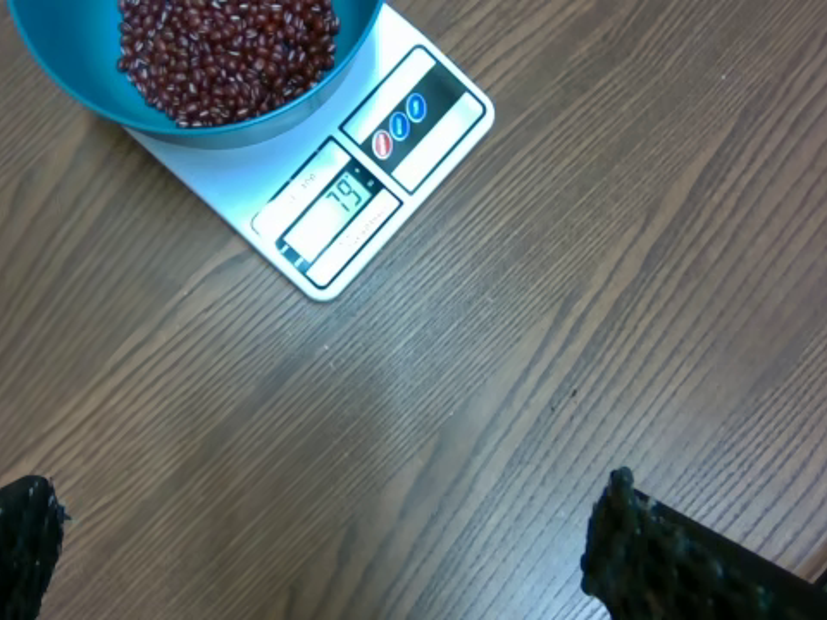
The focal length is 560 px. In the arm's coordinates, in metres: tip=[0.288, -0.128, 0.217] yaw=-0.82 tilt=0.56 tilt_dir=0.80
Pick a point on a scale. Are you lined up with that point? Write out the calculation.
Scale: pixel (317, 192)
Going straight down, the gripper lands at: (341, 412)
Error right in the image: about -0.014 m
Error up in the image: about 0.123 m
Image right, in the arm's axes = (cos(yaw), sin(yaw)) = (cos(-0.82), sin(-0.82)) = (0.682, -0.731)
Image up, in the arm's axes = (-sin(yaw), cos(yaw)) = (0.731, 0.682)
Move = error right * image right + error up * image up = -0.014 * (0.682, -0.731) + 0.123 * (0.731, 0.682) = (0.080, 0.094) m
Goal = tip + move = (0.288, -0.128) + (0.080, 0.094) = (0.368, -0.034) m
Distance to move = sqrt(0.080^2 + 0.094^2) = 0.123 m
Lined up (within 0.02 m)? 0.123 >= 0.02, so no
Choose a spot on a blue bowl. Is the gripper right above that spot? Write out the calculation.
Blue bowl: pixel (68, 26)
Going straight down, the gripper lands at: (341, 412)
Error right in the image: about -0.132 m
Error up in the image: about 0.185 m
Image right, in the arm's axes = (cos(yaw), sin(yaw)) = (cos(-0.82), sin(-0.82)) = (0.682, -0.731)
Image up, in the arm's axes = (-sin(yaw), cos(yaw)) = (0.731, 0.682)
Move = error right * image right + error up * image up = -0.132 * (0.682, -0.731) + 0.185 * (0.731, 0.682) = (0.045, 0.223) m
Goal = tip + move = (0.288, -0.128) + (0.045, 0.223) = (0.333, 0.095) m
Distance to move = sqrt(0.045^2 + 0.223^2) = 0.227 m
Lined up (within 0.02 m)? 0.227 >= 0.02, so no
